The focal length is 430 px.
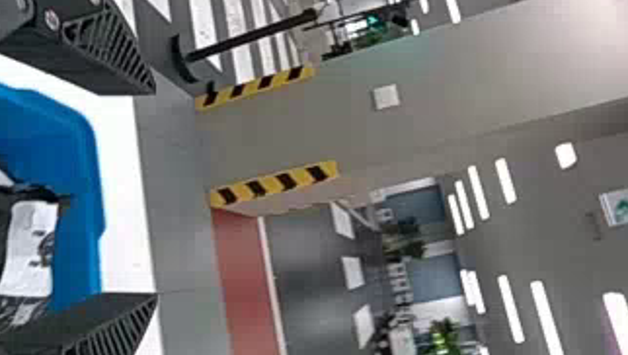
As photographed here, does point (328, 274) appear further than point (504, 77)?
Yes

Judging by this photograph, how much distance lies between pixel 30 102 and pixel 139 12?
2255 mm

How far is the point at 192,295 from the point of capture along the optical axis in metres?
2.111

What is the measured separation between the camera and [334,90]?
8.230ft

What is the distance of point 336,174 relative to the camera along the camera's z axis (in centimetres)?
242.1

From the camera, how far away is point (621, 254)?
341.8 cm

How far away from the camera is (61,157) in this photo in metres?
0.403

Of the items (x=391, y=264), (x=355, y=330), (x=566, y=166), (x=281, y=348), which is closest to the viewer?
(x=281, y=348)

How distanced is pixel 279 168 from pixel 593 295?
3.602 meters

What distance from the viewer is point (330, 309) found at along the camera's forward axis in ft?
17.231

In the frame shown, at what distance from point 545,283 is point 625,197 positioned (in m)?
3.223

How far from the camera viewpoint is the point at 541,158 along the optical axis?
466.7 cm

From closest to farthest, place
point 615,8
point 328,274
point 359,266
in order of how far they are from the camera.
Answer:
1. point 615,8
2. point 328,274
3. point 359,266

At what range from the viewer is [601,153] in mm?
3345

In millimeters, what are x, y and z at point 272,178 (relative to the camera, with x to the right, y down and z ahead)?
(-249, 8, 2492)

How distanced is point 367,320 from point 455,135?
6.232 meters

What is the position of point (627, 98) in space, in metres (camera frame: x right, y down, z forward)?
(1.554, -0.391, 2.142)

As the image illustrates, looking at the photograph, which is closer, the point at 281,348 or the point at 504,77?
the point at 504,77

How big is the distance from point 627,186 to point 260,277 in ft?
9.142

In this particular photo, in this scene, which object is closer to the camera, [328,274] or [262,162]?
[262,162]

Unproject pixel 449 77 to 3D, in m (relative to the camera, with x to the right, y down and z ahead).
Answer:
(0.743, -0.551, 2.364)

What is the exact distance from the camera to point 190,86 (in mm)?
2766

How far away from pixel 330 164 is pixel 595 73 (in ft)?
4.686
